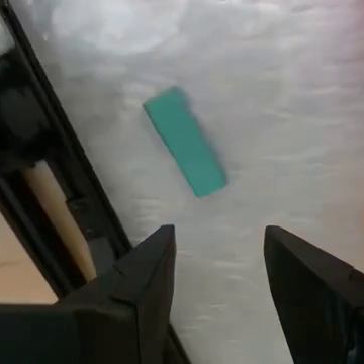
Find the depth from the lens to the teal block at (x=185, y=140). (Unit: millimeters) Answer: 215 millimeters
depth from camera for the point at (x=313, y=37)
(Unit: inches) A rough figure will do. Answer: 8 inches
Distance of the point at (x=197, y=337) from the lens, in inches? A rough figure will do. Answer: 12 inches
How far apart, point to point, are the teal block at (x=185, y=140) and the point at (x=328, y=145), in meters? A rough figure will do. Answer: 0.10 meters
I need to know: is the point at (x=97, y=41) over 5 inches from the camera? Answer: yes
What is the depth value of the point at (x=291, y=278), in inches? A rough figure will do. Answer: 3 inches
